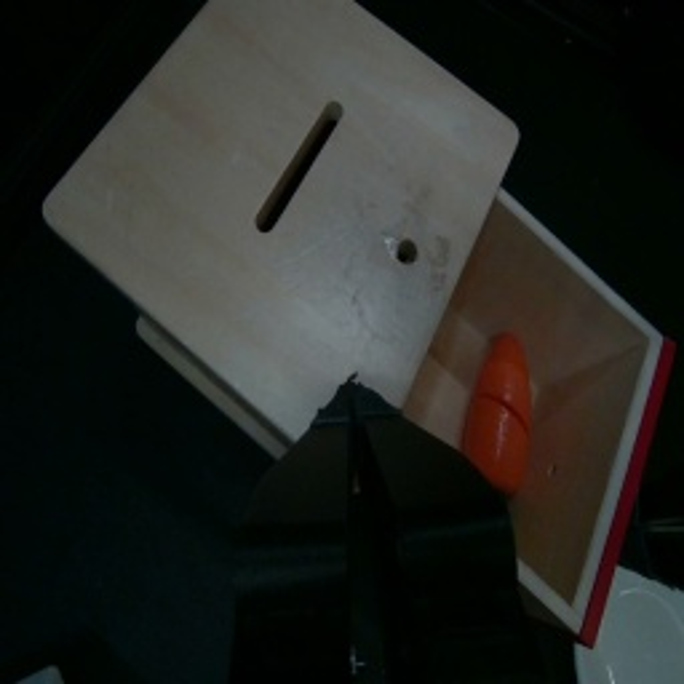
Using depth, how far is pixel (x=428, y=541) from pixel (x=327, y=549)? 2 centimeters
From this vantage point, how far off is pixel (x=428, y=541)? Maybe 7 centimeters.
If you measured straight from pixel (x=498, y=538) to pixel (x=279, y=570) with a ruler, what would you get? About 4 centimeters.
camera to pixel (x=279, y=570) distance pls I'd say 7 centimeters.
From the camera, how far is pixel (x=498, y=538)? Pixel (x=498, y=538) sits about 7 centimeters away.
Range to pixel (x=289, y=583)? Approximately 7 centimeters.
